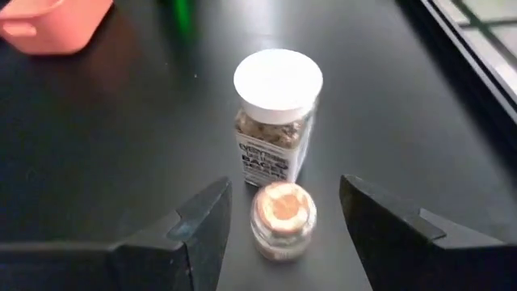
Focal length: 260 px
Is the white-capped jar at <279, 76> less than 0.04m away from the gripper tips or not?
Nope.
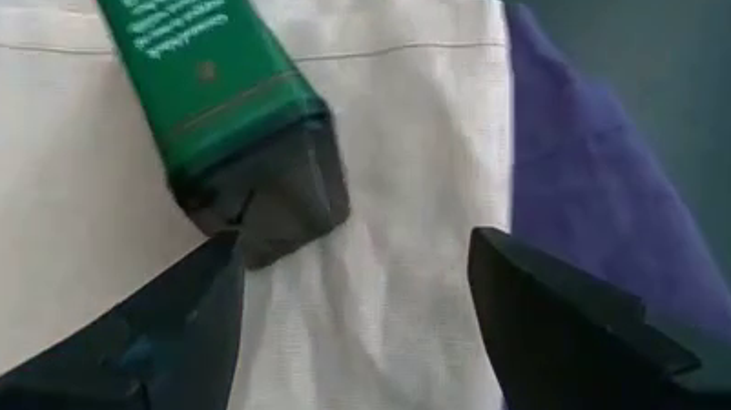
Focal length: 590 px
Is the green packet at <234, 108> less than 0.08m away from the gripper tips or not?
Yep.
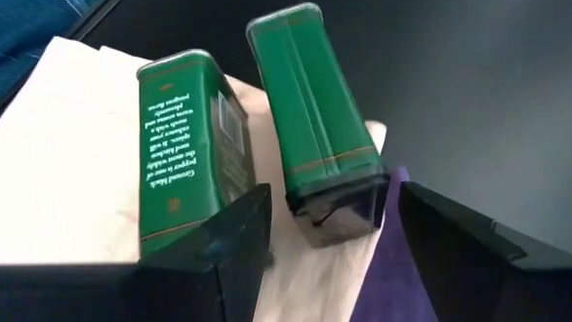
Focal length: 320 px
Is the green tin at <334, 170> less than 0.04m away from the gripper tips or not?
Yep.
